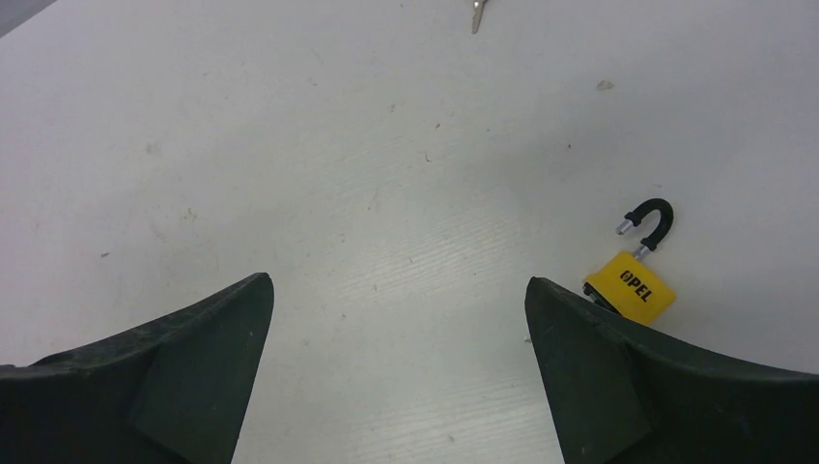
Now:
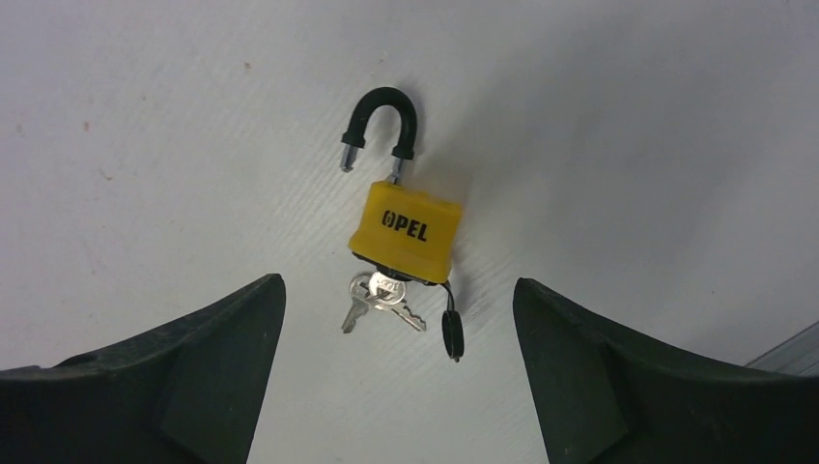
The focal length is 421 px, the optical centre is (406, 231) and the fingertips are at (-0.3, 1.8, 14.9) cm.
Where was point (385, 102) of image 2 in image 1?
[659, 209]
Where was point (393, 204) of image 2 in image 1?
[633, 268]
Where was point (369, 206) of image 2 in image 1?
[613, 261]
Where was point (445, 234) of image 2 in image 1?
[660, 305]
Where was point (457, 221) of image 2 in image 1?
[672, 300]
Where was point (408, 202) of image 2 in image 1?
[643, 271]
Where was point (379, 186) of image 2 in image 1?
[626, 253]
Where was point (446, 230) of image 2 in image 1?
[662, 303]
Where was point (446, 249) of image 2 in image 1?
[656, 315]
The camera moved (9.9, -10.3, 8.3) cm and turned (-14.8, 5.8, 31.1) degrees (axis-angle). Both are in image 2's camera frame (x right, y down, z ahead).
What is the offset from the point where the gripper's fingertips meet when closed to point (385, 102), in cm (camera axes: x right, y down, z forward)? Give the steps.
In image 1: (659, 209)
Lens distortion: small
Without the rotation = (659, 209) rotated by (14.8, -5.8, -31.1) degrees = (547, -19)
Parallax in x = 547 − 385 = 162 px
Pixels from centre = 547 − 406 = 141 px
Depth = (focal length × move right − pixels from centre × move ahead) ÷ parallax = (421 × 9.9 − 141 × 8.3) ÷ 162 = (4167.9 − 1170.3) ÷ 162 = 2997.6 ÷ 162 = 18.5 cm
Right of the camera = (x − centre x) × depth ÷ focal length = (385 − 406) × 18.5 ÷ 421 = -0.9 cm
Down from the camera = (y − centre y) × depth ÷ focal length = (102 − 231) × 18.5 ÷ 421 = -5.7 cm
From the fingertips = (right, down, depth) − fingertips = (-0.9, -5.7, 18.5) − (-0.3, 1.8, 14.9) = (-0.6, -7.5, 3.6) cm
Between the fingers? no
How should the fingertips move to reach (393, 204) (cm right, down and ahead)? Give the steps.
In image 1: (633, 268)
Lens distortion: small
Without the rotation = (633, 268) rotated by (14.8, -5.8, -31.1) degrees = (549, 52)
Parallax in x = 549 − 393 = 156 px
Pixels from centre = 549 − 406 = 143 px
Depth = (focal length × move right − pixels from centre × move ahead) ÷ parallax = (421 × 9.9 − 143 × 8.3) ÷ 156 = (4167.9 − 1186.9) ÷ 156 = 2981 ÷ 156 = 19.1 cm
Right of the camera = (x − centre x) × depth ÷ focal length = (393 − 406) × 19.1 ÷ 421 = -0.6 cm
Down from the camera = (y − centre y) × depth ÷ focal length = (204 − 231) × 19.1 ÷ 421 = -1.2 cm
From the fingertips = (right, down, depth) − fingertips = (-0.6, -1.2, 19.1) − (-0.3, 1.8, 14.9) = (-0.3, -3.0, 4.2) cm
Between the fingers? no
